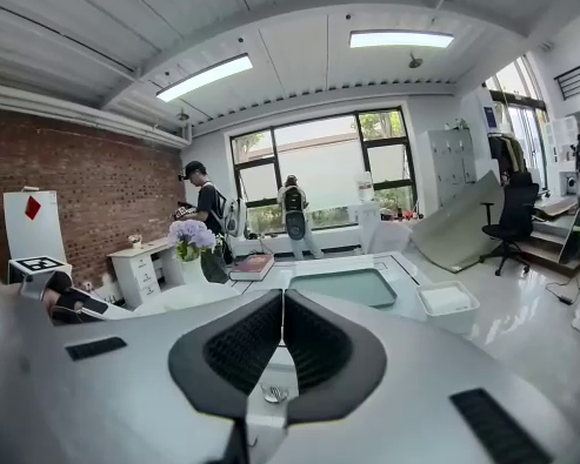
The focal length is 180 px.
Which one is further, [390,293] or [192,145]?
[192,145]

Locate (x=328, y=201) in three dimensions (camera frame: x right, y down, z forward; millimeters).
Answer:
(769, -595, 3420)

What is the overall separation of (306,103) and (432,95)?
8.262 ft

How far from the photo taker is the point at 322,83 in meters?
2.332

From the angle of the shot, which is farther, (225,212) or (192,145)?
(192,145)

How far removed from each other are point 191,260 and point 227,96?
10.041 ft

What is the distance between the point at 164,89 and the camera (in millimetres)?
1364

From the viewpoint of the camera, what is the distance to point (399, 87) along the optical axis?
2284 mm

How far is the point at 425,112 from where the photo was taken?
7.824ft

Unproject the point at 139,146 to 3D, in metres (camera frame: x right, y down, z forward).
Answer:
(-2.677, -1.432, 2.318)

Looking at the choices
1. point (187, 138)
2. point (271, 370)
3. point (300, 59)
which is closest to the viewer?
point (271, 370)

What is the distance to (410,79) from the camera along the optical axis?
2113 millimetres

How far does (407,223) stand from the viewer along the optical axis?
111.06 inches

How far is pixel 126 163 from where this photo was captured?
6.931 ft

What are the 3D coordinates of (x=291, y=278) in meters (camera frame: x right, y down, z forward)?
(0.005, 0.193, 0.724)

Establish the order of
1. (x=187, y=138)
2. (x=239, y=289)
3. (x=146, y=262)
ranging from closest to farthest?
(x=239, y=289), (x=146, y=262), (x=187, y=138)

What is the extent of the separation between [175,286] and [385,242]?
9.964ft

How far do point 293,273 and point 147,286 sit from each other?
7.480 ft

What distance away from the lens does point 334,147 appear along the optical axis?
3.154 meters

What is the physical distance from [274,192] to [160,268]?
8.510 feet

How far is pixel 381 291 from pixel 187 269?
60.6cm

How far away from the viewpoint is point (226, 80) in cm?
190.5

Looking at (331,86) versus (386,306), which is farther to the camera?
(331,86)
